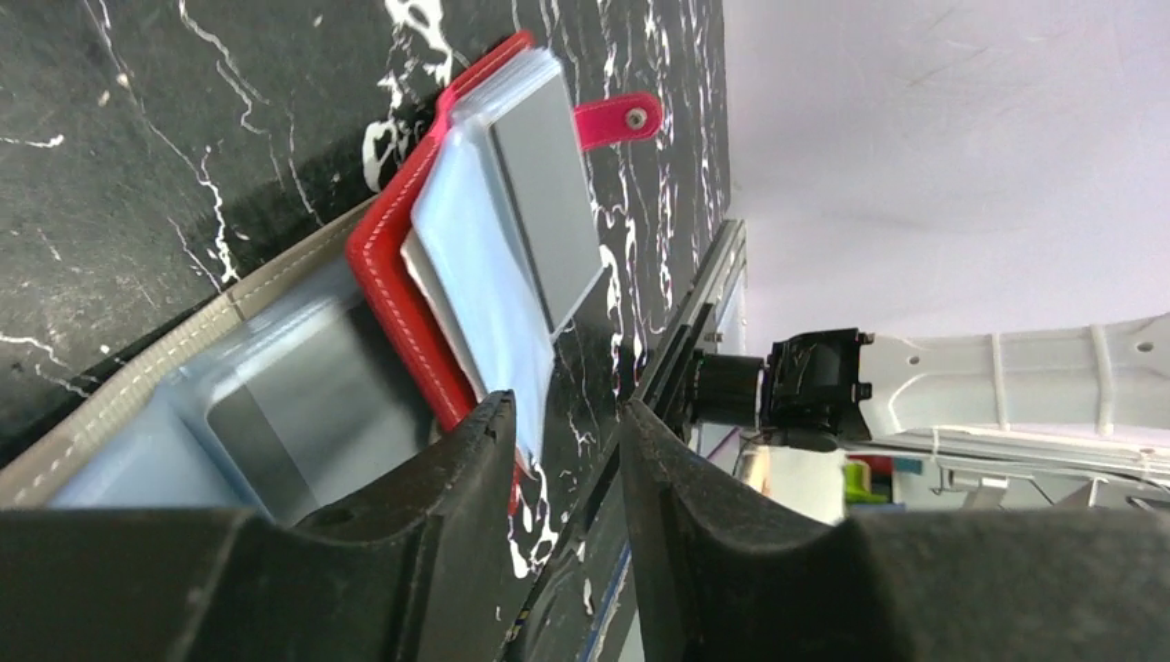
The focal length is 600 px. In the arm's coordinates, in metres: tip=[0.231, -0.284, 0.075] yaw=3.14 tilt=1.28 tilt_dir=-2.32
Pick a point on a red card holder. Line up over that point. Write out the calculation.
Red card holder: pixel (622, 117)
Where the gripper would land: (424, 393)
Error right in the image ~ 0.132 m
Error up in the image ~ 0.104 m
Image right, in the arm's axes = (cos(yaw), sin(yaw)) = (cos(3.14), sin(3.14)) = (-1.000, 0.002)
Image up, in the arm's axes = (-sin(yaw), cos(yaw)) = (-0.002, -1.000)
Move = error right * image right + error up * image up = 0.132 * (-1.000, 0.002) + 0.104 * (-0.002, -1.000) = (-0.132, -0.104) m
Goal = tip + move = (0.231, -0.284) + (-0.132, -0.104) = (0.099, -0.388) m
Length of the move = sqrt((-0.132)**2 + (-0.104)**2) = 0.168 m
Lined up before the move (within 0.02 m)? 0.168 >= 0.02, so no
